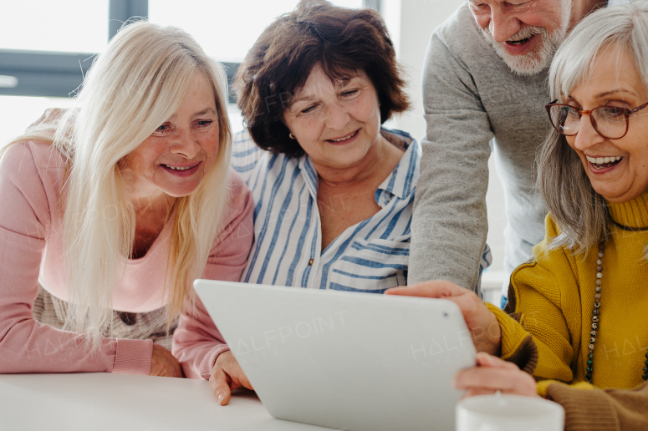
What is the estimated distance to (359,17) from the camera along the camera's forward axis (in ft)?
5.07

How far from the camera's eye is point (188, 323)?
142cm

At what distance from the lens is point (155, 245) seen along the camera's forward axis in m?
1.58

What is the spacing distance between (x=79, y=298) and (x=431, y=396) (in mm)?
904

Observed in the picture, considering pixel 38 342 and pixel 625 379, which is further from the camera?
pixel 38 342

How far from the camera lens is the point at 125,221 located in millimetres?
1490

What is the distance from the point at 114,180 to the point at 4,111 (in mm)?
2314

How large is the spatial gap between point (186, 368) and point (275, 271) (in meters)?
0.25

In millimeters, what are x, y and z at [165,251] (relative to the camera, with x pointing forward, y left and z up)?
(1587, 325, -74)

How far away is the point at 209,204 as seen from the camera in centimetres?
147

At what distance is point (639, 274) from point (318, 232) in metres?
0.66

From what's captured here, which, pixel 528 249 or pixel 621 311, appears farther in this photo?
pixel 528 249

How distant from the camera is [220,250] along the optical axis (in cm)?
151

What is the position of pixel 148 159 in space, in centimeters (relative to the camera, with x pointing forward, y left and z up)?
(146, 33, 11)

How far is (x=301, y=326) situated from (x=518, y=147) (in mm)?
935

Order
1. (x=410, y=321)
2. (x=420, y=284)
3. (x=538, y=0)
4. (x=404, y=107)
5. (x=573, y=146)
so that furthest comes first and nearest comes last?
(x=404, y=107) > (x=538, y=0) > (x=573, y=146) > (x=420, y=284) > (x=410, y=321)

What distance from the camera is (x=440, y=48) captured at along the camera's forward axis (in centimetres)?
163

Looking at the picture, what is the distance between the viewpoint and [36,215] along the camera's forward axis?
138cm

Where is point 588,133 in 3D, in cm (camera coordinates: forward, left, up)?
(104, -39, 12)

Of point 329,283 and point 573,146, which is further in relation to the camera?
point 329,283

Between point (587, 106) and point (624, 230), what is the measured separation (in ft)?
0.66

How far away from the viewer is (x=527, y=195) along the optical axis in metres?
1.63

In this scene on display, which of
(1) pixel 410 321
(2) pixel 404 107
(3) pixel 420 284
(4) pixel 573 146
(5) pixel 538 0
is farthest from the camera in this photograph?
(2) pixel 404 107
